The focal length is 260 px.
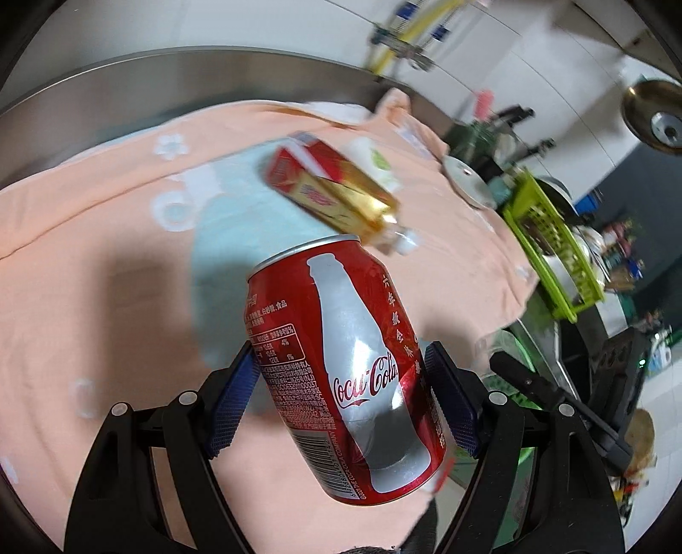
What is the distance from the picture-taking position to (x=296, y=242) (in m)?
0.26

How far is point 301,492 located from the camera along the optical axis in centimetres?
14.3

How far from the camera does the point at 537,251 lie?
53.9 cm

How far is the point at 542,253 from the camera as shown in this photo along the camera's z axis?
20.83 inches

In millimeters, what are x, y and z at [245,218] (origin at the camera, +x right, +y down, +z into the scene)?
(-97, -57, 246)

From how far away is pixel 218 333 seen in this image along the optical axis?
18.0 centimetres

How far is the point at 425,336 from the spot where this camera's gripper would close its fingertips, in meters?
0.18

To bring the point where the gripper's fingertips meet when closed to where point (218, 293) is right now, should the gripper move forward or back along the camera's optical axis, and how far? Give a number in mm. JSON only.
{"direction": "forward", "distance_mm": 65}

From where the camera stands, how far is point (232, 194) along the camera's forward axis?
0.826 ft

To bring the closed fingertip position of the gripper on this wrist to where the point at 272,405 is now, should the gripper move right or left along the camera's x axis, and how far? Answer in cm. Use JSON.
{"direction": "left", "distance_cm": 5.2}

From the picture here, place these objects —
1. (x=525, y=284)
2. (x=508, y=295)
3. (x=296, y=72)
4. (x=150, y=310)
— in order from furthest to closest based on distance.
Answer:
1. (x=525, y=284)
2. (x=508, y=295)
3. (x=296, y=72)
4. (x=150, y=310)

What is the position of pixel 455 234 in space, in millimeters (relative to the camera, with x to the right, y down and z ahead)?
(203, -75, 444)

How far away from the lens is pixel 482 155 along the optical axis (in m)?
0.66

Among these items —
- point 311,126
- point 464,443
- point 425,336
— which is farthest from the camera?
point 311,126

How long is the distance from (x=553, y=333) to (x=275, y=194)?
2.436 feet

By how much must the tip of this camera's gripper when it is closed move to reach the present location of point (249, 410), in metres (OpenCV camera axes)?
(-0.067, 0.061, 0.032)

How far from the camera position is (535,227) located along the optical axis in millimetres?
510

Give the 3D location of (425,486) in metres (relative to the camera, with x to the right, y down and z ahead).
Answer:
(0.079, 0.203, 0.185)

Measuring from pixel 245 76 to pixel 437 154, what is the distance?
0.52 metres

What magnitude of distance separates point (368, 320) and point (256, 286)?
0.04 metres

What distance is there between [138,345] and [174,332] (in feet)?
0.10

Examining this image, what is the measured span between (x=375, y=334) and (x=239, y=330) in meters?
0.14

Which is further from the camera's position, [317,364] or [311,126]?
[311,126]

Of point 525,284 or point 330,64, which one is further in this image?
point 525,284

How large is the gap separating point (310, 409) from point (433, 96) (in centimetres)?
79.4

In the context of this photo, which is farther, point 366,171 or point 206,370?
point 366,171

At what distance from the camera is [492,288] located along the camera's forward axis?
1.387ft
